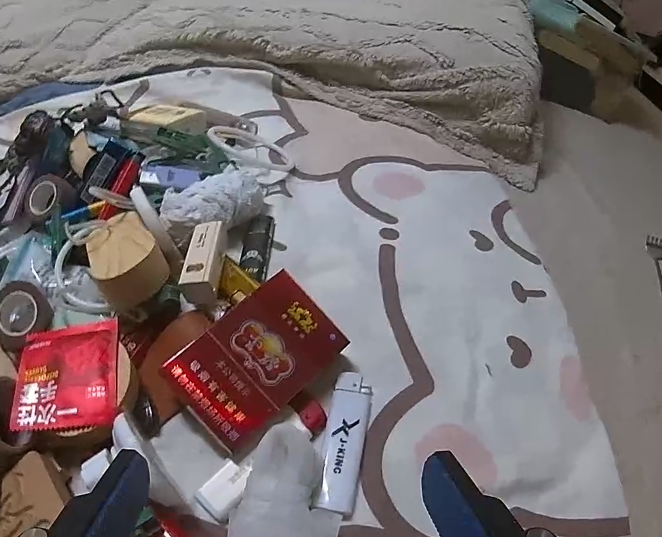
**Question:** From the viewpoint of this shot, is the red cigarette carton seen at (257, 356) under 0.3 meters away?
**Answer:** Yes

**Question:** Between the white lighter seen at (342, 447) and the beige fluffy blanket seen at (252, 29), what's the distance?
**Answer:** About 0.449 meters.

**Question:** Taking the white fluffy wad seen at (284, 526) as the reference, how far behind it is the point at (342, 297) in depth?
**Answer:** Close to 0.117 meters.

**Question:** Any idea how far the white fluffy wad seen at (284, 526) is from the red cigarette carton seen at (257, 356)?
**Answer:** Roughly 0.081 meters in a straight line.

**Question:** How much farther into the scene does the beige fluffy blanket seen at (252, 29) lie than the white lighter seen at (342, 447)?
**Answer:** About 0.238 meters.

